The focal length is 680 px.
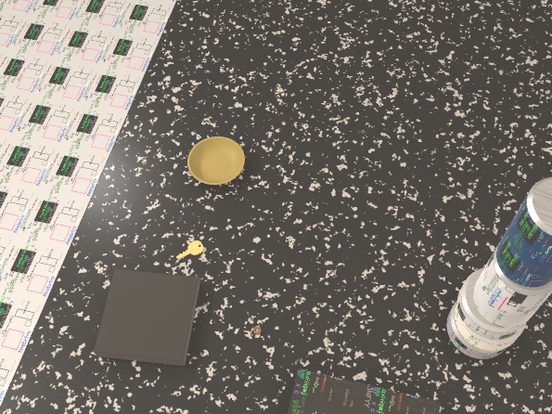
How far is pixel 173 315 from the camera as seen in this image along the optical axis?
0.920 m

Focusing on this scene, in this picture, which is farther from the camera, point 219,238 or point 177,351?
point 219,238

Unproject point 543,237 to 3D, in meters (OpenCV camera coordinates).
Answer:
(0.245, 0.028, 0.626)

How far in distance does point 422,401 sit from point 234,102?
0.551 m

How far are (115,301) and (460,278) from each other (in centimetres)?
47.8

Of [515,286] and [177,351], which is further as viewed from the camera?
[177,351]

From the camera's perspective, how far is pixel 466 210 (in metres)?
1.008

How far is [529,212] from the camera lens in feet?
2.060

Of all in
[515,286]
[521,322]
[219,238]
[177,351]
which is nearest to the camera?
[515,286]

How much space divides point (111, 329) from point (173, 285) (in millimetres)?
99

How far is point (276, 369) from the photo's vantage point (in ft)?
2.958

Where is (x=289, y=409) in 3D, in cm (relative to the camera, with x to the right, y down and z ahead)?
(1.7, 25.2, 85.3)

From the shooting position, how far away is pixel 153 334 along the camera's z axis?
908mm

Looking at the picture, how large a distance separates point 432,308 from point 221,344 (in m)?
0.292

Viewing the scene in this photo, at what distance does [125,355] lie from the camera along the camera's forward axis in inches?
35.27

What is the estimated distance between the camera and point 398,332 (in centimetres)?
92.1

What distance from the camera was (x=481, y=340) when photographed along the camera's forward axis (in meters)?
0.844
